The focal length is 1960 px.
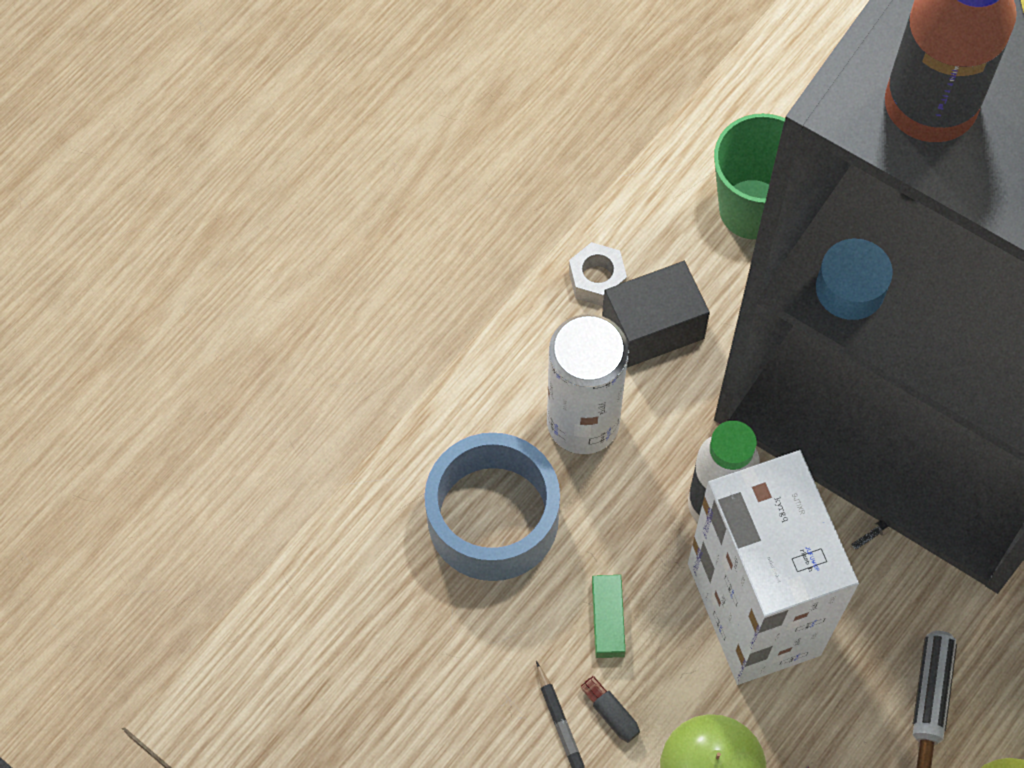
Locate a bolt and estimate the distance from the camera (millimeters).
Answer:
(871, 535), 1388 millimeters

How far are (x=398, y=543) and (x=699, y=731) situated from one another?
25.9cm

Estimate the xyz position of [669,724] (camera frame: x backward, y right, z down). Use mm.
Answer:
(-1344, 108, 233)

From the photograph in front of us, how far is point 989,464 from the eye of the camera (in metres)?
1.405

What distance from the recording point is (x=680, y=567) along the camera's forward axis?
4.551ft

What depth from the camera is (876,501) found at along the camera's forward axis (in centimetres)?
139.5

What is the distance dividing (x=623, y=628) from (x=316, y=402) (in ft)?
3.363

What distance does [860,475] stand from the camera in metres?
1.402

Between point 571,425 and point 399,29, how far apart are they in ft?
4.149

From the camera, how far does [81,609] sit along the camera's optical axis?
2.224 metres

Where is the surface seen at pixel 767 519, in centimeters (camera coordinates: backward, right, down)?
(-122.1, 15.9, 8.4)

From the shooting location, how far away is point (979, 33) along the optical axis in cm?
94.3

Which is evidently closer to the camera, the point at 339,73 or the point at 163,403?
the point at 163,403

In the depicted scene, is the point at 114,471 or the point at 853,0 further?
the point at 114,471

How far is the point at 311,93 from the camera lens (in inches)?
97.89

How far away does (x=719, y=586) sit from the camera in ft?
4.276

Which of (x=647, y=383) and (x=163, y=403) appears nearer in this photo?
(x=647, y=383)

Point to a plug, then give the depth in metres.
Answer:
(611, 710), 1.333 metres

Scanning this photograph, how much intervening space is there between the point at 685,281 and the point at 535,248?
986 millimetres
